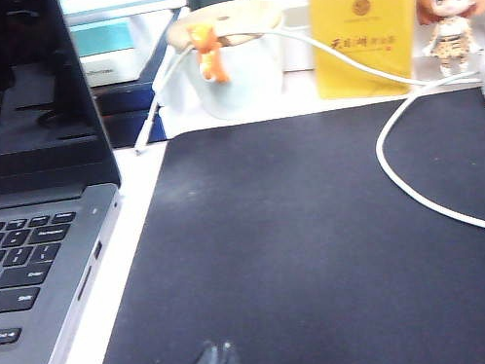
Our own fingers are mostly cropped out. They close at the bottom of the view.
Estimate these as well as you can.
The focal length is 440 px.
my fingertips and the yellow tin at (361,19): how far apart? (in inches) 13.0 in
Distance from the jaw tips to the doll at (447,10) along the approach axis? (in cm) 32.2 cm
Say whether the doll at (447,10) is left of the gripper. no
